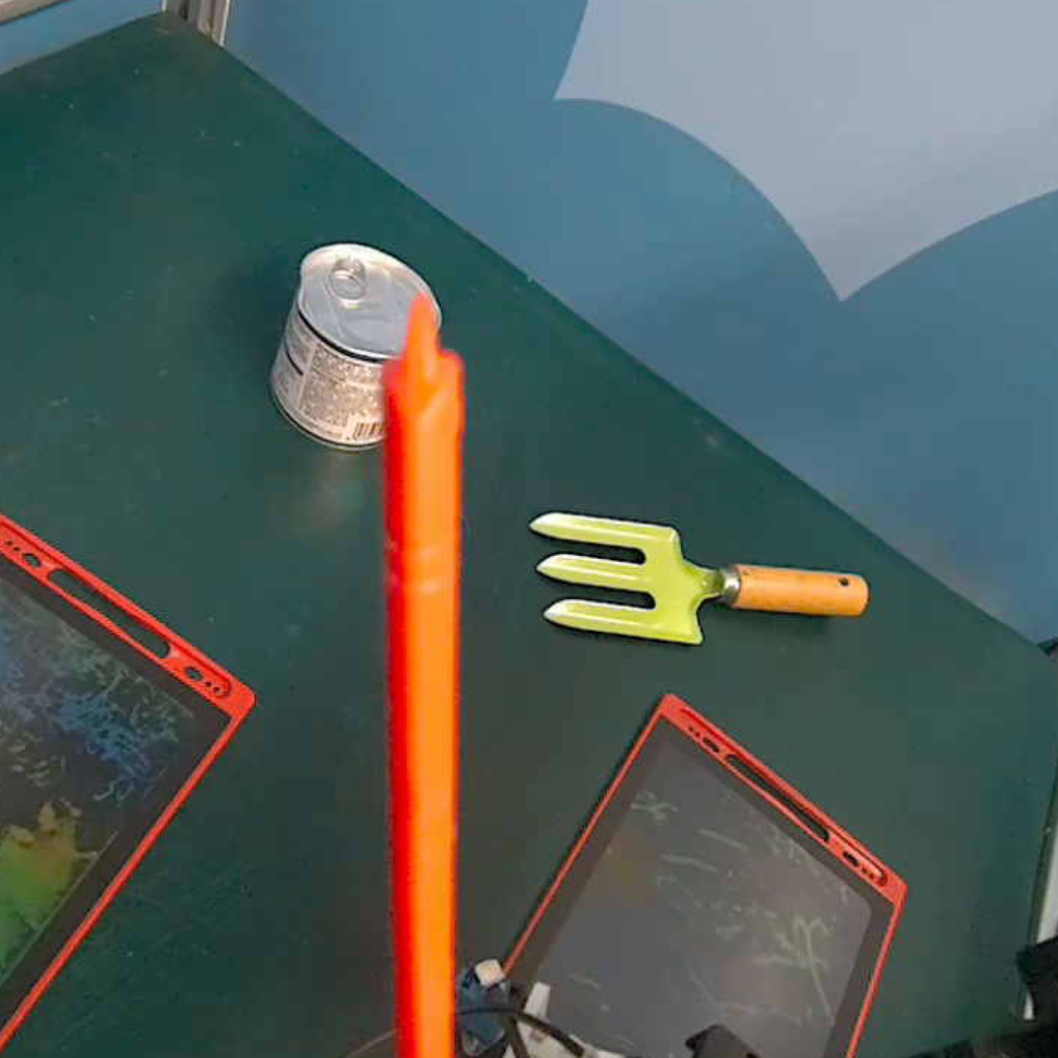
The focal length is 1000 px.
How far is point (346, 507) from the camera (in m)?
0.490
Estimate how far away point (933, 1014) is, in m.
0.453
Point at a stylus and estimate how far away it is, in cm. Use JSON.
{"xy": [425, 754], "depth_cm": 6.6}
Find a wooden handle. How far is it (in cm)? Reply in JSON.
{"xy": [803, 593], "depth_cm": 54.3}
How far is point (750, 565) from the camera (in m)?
0.544
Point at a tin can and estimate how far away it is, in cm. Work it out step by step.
Pixel: (356, 295)
Edge pixels: (305, 430), (383, 253)
Size in pixels = sqrt((383 - 305)**2 + (430 - 253)**2) = 193 px
True size ~ 9.1 cm
Depth = focal length * true size / size in pixels = 1000 * 9.1 / 193 = 47.2 cm
